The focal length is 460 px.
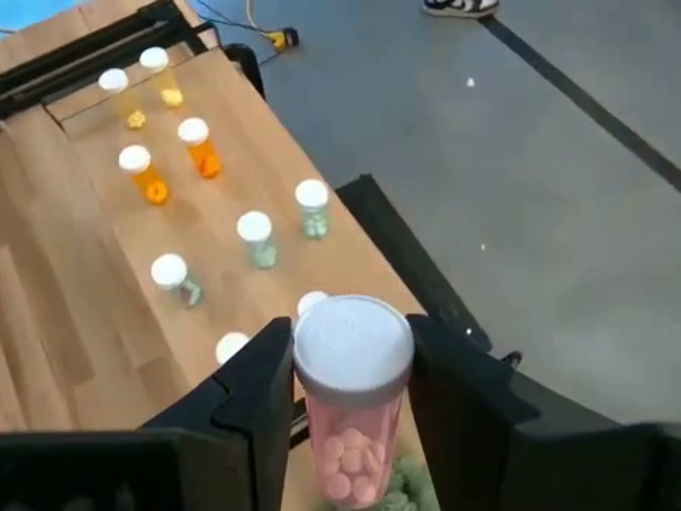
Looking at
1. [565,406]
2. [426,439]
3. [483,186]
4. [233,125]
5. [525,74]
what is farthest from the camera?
[525,74]

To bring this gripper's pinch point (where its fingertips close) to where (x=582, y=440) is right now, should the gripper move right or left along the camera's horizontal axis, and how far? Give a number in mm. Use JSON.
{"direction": "right", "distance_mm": 22}

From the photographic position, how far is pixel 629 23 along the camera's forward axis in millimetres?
1940

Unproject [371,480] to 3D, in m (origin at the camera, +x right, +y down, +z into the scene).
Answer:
(0.008, 0.058, 0.119)

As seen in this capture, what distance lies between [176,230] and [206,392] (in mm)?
384

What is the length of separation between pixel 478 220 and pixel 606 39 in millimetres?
1031

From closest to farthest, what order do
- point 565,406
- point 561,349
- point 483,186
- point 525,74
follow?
point 565,406, point 561,349, point 483,186, point 525,74

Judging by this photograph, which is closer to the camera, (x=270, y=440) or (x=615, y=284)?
(x=270, y=440)

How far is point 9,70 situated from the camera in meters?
0.693

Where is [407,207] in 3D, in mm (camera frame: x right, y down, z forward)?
(226, -162, 1583)

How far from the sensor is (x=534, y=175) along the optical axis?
163.6cm

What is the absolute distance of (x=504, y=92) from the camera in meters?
1.792

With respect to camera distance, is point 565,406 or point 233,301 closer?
point 565,406

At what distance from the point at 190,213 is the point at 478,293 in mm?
1183

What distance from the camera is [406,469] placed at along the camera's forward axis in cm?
35.4

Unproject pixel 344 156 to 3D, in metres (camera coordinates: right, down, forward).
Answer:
(0.010, -0.358, 1.670)

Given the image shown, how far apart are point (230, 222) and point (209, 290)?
0.229ft

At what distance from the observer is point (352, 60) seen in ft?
6.129

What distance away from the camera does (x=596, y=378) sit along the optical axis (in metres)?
1.349

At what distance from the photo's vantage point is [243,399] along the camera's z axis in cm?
6.5

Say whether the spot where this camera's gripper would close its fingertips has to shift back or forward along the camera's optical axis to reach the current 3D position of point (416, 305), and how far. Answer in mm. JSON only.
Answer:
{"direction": "forward", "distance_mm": 294}

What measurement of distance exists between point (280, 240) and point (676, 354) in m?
1.432

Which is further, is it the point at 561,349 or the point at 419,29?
the point at 419,29

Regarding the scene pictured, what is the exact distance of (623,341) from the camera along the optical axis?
1395mm

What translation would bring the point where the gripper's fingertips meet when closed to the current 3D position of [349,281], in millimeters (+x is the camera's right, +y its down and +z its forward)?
(4, 5, 297)

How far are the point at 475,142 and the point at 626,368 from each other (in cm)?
86.9

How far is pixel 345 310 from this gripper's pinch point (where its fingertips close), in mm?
11
